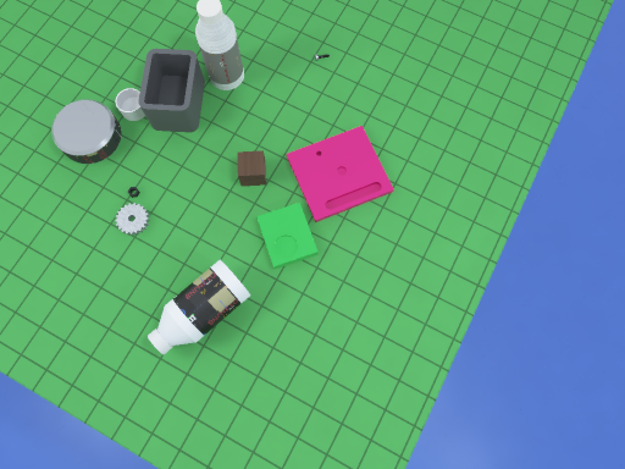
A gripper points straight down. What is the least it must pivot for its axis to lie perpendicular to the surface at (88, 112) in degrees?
0
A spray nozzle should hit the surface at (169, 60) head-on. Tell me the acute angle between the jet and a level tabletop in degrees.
1
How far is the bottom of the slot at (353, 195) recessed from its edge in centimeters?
0.7
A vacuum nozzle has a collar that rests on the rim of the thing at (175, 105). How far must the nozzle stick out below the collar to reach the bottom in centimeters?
5.1
